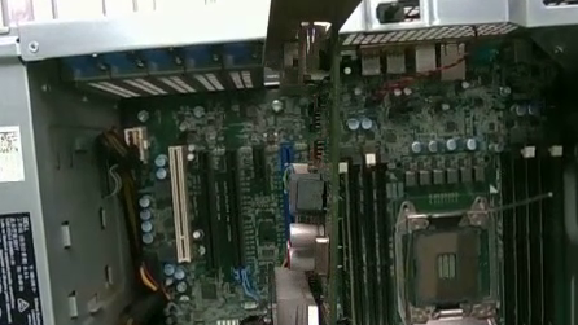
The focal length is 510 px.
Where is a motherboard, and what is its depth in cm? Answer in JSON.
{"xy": [450, 152], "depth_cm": 38.4}
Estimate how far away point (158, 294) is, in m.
0.35
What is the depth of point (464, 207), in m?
0.39
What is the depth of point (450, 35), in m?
0.33
